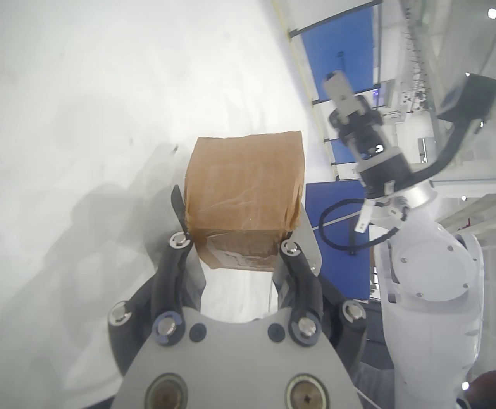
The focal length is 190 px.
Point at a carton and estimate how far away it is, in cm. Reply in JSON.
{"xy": [244, 190], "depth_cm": 11.3}
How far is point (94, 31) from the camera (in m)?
0.120
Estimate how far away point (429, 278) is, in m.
0.191
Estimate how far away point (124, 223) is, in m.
0.141
